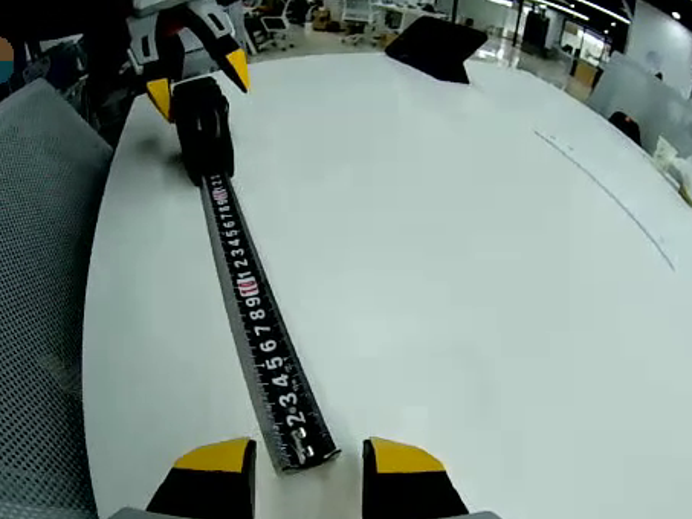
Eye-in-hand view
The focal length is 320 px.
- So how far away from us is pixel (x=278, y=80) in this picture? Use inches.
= 18.3
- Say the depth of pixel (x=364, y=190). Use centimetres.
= 26.0
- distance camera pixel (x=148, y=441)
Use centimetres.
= 11.8
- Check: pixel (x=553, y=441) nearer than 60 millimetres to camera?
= no
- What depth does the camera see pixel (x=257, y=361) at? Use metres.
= 0.147
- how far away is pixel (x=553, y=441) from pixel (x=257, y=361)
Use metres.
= 0.170
